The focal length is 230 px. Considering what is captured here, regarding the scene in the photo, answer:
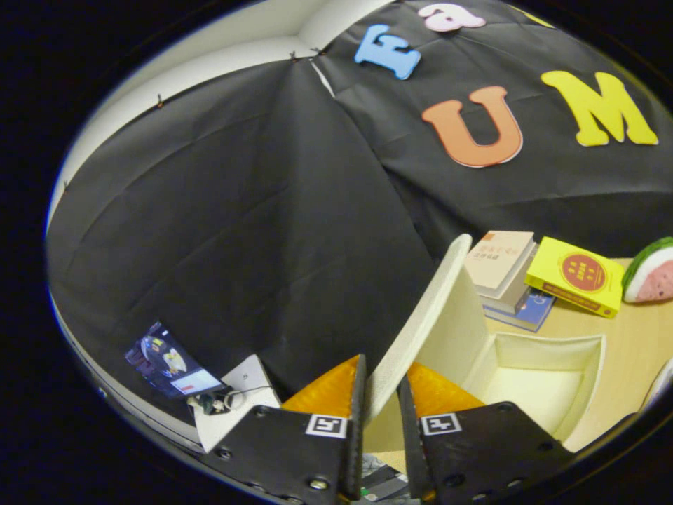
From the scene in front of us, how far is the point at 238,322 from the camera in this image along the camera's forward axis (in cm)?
74.8

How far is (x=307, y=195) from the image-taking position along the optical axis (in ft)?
2.547

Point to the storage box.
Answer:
[552,358]

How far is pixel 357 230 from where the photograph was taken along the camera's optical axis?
2.767ft

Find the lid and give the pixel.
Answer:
[419, 315]

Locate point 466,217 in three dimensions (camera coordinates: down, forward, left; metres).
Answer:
(-0.160, 0.747, -0.486)

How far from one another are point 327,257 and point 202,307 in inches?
20.84

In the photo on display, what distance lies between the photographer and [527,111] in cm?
34.8

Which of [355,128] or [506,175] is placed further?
[355,128]

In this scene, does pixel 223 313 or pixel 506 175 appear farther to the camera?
pixel 223 313

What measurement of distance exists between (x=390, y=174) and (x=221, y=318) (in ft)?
3.076

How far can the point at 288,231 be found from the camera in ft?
2.541

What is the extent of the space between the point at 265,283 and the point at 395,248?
1.743 ft

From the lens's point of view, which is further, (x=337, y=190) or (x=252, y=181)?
(x=337, y=190)

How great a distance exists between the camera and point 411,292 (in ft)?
3.078

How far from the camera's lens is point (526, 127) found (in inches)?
15.26

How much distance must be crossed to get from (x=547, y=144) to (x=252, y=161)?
0.977 meters

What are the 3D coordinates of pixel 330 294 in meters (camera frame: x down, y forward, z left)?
(0.180, 0.834, 0.026)

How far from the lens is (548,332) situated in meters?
0.298
